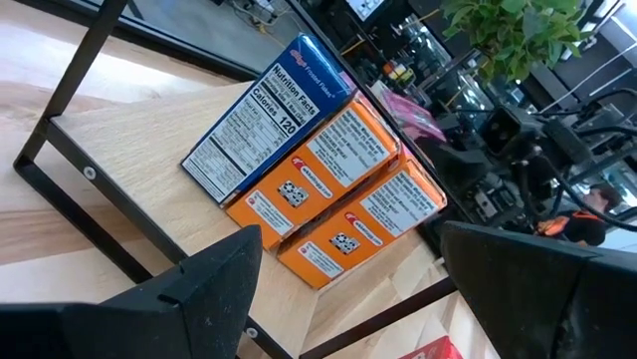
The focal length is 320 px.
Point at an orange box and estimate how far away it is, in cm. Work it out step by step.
Location: (352, 146)
Endpoints: (293, 152), (335, 200)
Size in pixels = √((335 − 293)² + (200 − 152)²) = 64 px
Physical size ≈ 3.9 cm
Depth = focal length × physical size / size in pixels = 320 × 3.9 / 64 = 19.5 cm
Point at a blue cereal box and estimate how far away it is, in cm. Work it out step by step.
Location: (300, 91)
Endpoints: (241, 95), (292, 146)
Size in pixels = √((292 − 241)² + (146 − 95)²) = 72 px
Physical size ≈ 4.0 cm
Depth = focal length × physical size / size in pixels = 320 × 4.0 / 72 = 17.8 cm
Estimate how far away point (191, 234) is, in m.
0.195
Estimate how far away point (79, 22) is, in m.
0.308
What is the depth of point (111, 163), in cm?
18.3
